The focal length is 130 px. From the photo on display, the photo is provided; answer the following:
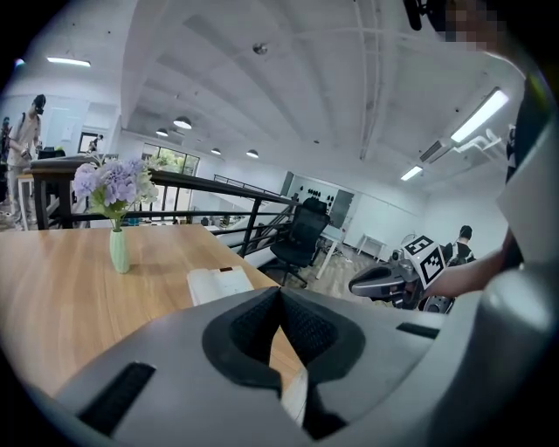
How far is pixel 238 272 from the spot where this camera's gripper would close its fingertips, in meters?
0.295

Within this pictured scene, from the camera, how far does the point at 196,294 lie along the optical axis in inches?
9.19

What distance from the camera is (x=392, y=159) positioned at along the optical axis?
10.416ft

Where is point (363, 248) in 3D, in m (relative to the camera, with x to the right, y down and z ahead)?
(3.085, 0.868, 4.244)

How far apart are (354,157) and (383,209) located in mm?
2202

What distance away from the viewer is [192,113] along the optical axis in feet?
11.698

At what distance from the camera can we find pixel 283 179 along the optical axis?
5.534 metres

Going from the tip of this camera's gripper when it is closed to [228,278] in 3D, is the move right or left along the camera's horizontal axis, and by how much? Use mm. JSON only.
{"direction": "left", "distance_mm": 142}

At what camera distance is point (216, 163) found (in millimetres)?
6354

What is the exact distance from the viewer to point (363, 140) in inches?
119.65

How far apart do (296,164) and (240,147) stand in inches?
122.69

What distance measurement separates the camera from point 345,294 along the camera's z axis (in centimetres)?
175.2

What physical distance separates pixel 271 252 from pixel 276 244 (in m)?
0.394

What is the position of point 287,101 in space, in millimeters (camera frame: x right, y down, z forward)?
(252, -3258, 2743)

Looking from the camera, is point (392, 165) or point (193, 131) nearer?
point (392, 165)

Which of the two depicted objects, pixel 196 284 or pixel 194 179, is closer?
pixel 196 284

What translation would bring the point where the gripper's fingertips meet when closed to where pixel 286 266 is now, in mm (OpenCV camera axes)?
(109, 520, 1623)

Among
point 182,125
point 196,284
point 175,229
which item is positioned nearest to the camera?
point 196,284

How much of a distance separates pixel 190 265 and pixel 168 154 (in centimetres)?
705.9

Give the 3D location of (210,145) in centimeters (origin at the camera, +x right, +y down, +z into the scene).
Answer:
(-348.4, -410.6, 580.6)

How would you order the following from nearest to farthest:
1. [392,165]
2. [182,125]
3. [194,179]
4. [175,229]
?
[175,229], [194,179], [182,125], [392,165]

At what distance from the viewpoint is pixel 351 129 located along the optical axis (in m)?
2.950

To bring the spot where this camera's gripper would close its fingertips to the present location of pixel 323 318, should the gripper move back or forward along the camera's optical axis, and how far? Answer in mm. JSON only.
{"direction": "back", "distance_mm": 52}

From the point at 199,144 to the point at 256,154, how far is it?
3.094m

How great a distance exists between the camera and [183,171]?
216.76 inches

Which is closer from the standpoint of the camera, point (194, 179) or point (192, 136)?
point (194, 179)

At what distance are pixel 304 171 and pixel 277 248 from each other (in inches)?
174.83
